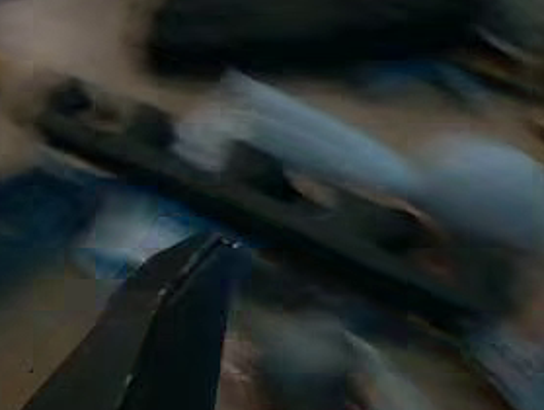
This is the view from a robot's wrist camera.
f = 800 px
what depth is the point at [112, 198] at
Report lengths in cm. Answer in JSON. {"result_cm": 35.3}
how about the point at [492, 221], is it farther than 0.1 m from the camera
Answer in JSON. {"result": true}
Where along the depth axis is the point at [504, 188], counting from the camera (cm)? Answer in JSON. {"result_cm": 30.0}
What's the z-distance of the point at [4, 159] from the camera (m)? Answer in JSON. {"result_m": 0.428}
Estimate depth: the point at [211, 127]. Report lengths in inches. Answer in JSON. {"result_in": 13.9}
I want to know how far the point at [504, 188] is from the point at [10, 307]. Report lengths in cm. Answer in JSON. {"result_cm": 20.2}
